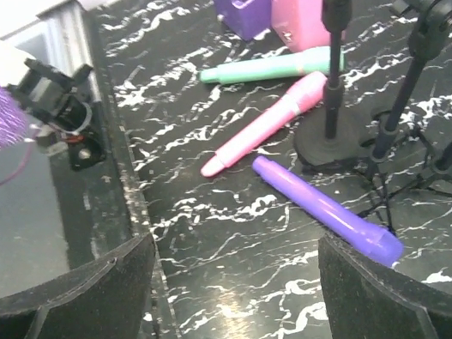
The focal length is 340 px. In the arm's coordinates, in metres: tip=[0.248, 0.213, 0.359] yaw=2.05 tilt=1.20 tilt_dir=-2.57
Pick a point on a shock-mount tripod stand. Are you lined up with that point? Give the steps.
Shock-mount tripod stand: at (438, 9)
Where the gripper would land if lowered vertically: (289, 290)
Error right in the image ≈ 0.115 m
Error up in the image ≈ 0.139 m
Image right, in the arm's axes = (cos(yaw), sin(yaw)) = (cos(2.05), sin(2.05)) = (-0.461, 0.887)
Image up, in the arm's axes = (-sin(yaw), cos(yaw)) = (-0.887, -0.461)
Move = error right · image right + error up · image up = 0.115 · (-0.461, 0.887) + 0.139 · (-0.887, -0.461) = (-0.176, 0.038) m
Target = tip + move = (0.248, 0.213) + (-0.176, 0.038) = (0.072, 0.251) m
Length of the move = √((-0.176)² + 0.038²) = 0.180 m
Lined up (within 0.02 m)? 0.180 ≥ 0.02, so no
